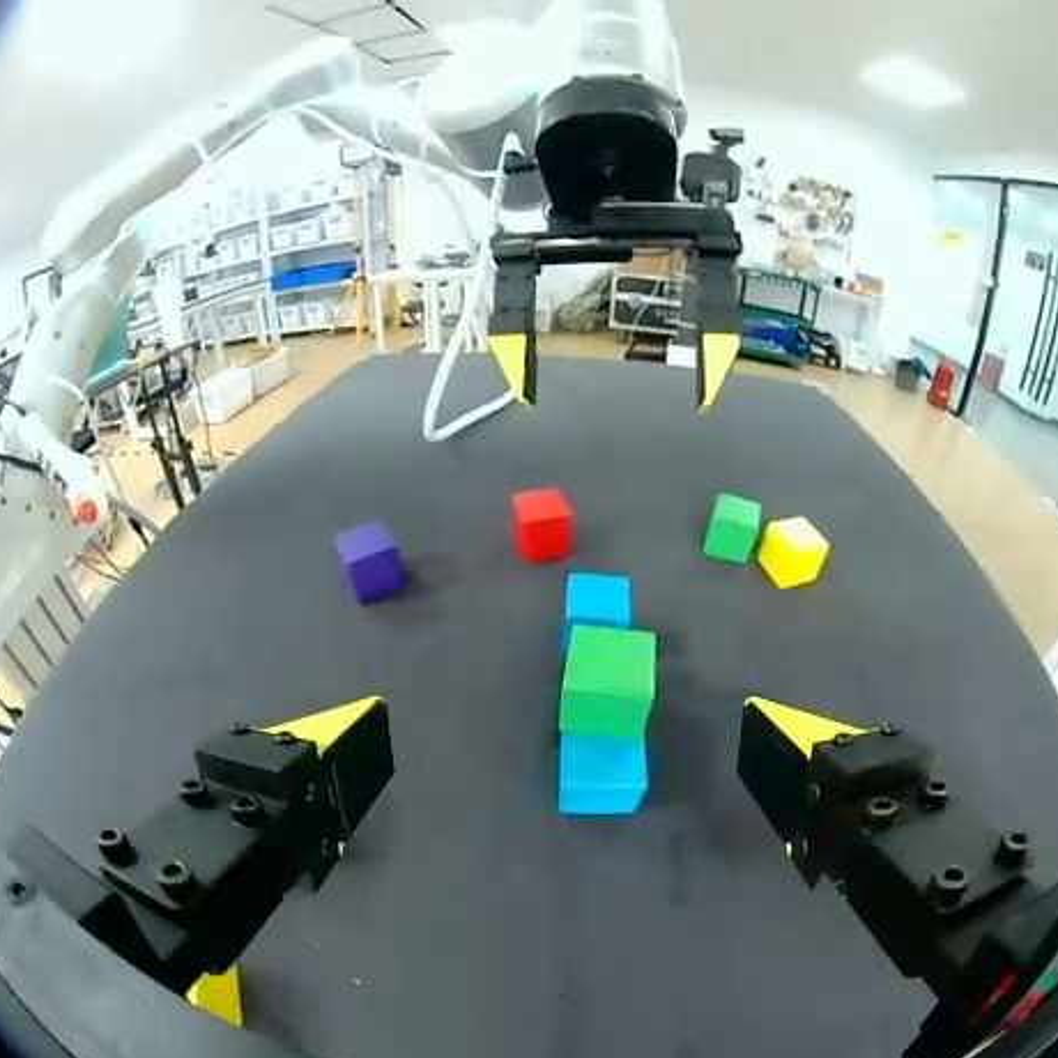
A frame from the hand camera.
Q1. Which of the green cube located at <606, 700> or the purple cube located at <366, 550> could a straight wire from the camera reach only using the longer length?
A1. The purple cube.

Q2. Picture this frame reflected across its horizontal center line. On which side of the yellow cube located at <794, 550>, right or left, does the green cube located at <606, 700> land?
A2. Left.

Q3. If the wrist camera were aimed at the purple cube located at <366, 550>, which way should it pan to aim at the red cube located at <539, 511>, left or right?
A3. Right.

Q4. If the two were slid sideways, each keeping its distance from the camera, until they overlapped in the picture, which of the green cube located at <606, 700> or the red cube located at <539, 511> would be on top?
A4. The green cube.

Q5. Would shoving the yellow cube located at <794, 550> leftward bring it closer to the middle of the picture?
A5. Yes.

